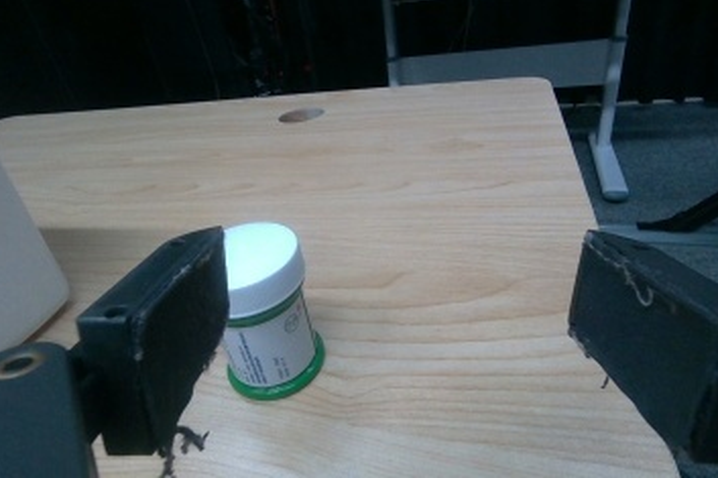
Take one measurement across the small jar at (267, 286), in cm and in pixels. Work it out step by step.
True size ≈ 6.5 cm
Opposite edges: (260, 224), (280, 398)
Size in the image = √((280 - 260)² + (398 - 224)²) = 175 px
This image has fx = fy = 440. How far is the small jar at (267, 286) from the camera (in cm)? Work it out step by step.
Distance = focal length · true size / size in the image = 440 · 6.5 / 175 = 16.3 cm
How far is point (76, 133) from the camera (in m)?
0.542
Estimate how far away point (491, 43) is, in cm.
184.1
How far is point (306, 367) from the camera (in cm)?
17.0
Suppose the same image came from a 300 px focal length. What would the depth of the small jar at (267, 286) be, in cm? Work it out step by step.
Distance = focal length · true size / size in the image = 300 · 6.5 / 175 = 11.1 cm
